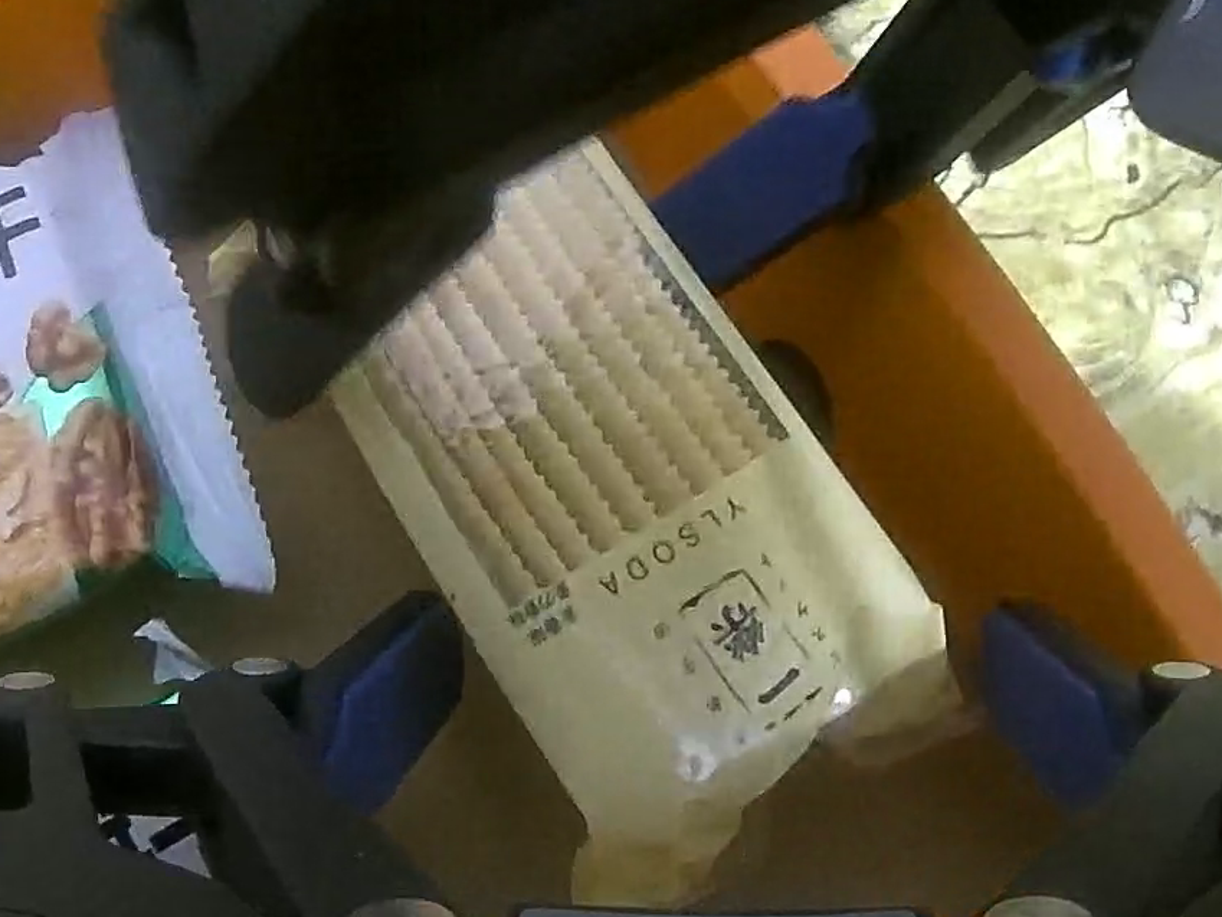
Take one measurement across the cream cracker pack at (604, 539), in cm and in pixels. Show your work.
Actual size ≈ 5.0 cm
Edges: (468, 638), (791, 406)
Size in the image = √((791 − 468)² + (638 − 406)²) = 398 px
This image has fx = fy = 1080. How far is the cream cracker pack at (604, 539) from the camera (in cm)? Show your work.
Depth = focal length × actual size / size in the image = 1080 × 5.0 / 398 = 13.6 cm
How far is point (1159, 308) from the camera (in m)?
0.25
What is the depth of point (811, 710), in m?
0.13
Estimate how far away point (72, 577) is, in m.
0.13
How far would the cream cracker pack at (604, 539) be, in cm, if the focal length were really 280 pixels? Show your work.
Depth = focal length × actual size / size in the image = 280 × 5.0 / 398 = 3.5 cm
